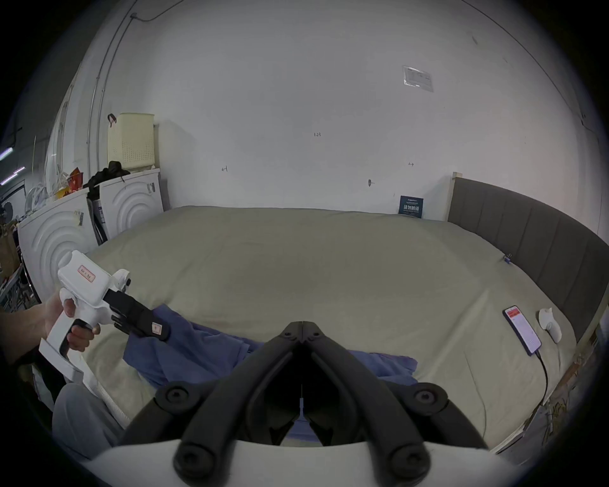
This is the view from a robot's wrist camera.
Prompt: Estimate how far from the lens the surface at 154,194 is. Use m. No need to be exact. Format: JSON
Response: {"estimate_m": 1.05}

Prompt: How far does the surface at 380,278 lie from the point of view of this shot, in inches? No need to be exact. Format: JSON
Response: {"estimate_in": 17}

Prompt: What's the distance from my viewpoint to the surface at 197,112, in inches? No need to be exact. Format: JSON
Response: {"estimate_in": 37}

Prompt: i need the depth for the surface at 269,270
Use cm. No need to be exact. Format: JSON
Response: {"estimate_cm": 45}

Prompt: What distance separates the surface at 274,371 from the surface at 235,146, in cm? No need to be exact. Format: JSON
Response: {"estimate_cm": 129}

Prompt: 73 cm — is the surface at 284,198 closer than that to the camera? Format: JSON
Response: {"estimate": false}

